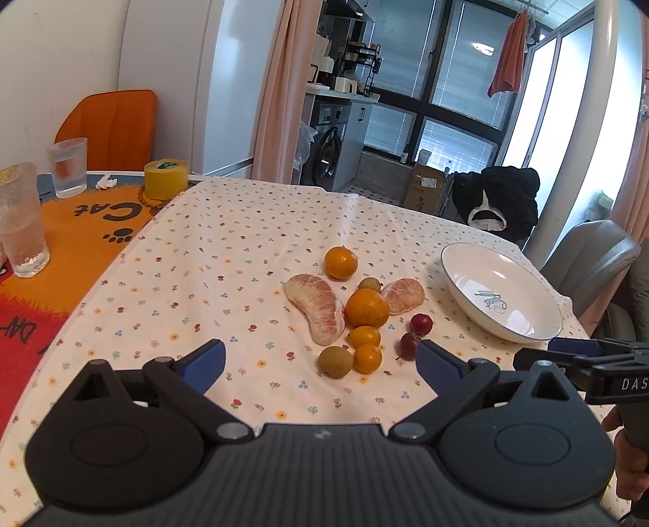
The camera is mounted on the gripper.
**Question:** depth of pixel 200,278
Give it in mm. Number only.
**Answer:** 287

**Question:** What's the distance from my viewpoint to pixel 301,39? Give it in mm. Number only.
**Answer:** 974

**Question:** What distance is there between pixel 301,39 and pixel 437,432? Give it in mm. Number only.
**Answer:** 1356

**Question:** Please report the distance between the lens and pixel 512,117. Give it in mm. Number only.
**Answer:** 1999

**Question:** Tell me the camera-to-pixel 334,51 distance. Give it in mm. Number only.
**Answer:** 2257

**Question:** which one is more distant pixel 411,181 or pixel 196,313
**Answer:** pixel 411,181

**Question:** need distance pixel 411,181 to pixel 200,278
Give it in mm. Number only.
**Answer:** 2454

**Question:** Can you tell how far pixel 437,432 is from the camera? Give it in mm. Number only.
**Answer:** 58

